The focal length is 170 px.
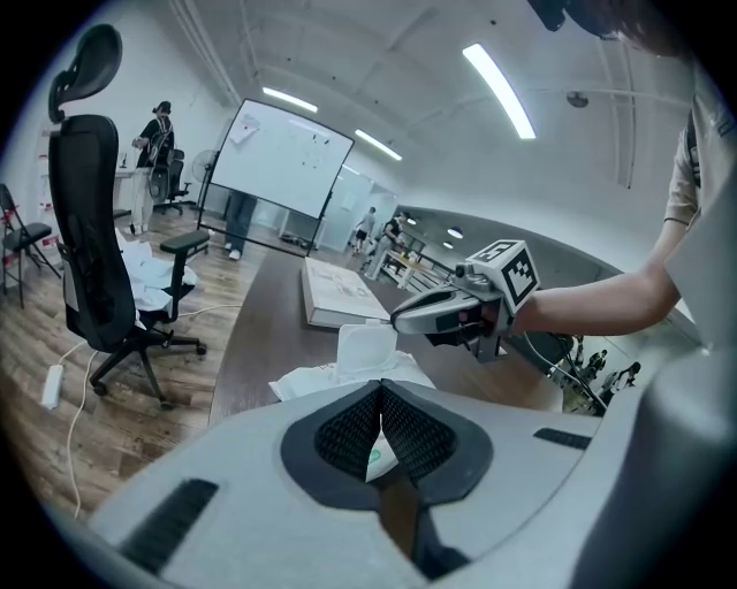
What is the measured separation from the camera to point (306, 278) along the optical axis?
1.255 ft

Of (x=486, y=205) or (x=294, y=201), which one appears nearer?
(x=294, y=201)

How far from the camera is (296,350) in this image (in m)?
0.22

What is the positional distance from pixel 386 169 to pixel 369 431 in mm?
5751

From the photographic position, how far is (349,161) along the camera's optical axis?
401.7 cm

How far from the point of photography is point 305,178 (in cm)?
145.2

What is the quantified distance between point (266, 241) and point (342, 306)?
3543mm

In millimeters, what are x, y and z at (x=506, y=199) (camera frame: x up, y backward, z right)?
(1626, -2344, 2257)

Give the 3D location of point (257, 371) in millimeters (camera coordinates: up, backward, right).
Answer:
(-87, -166, -132)

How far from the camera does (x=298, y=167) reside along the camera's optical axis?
137.8 centimetres

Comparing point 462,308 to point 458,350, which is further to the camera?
point 458,350

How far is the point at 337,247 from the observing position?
5.08 meters

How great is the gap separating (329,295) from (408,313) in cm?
18.6

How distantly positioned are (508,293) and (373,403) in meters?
0.18

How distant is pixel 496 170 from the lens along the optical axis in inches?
97.55

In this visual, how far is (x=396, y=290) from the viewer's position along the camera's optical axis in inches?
30.24

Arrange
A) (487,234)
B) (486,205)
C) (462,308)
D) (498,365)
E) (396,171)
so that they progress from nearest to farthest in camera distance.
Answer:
(462,308), (498,365), (486,205), (487,234), (396,171)
